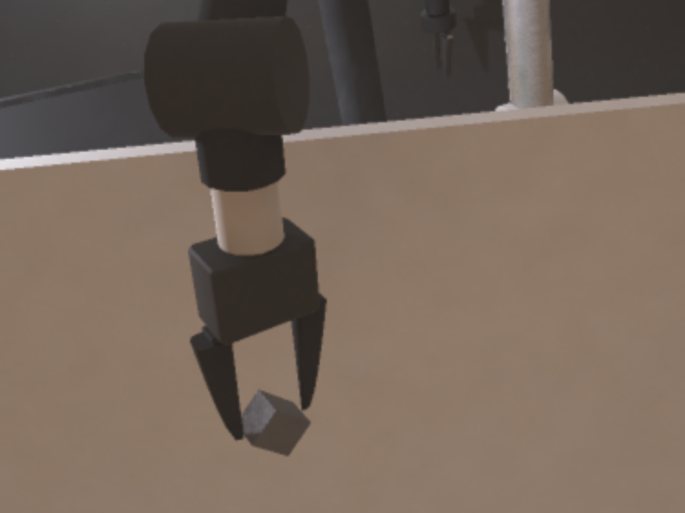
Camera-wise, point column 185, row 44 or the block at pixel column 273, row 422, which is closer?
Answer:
point column 185, row 44
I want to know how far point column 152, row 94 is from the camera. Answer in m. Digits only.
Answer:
0.482
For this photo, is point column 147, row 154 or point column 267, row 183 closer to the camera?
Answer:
point column 267, row 183
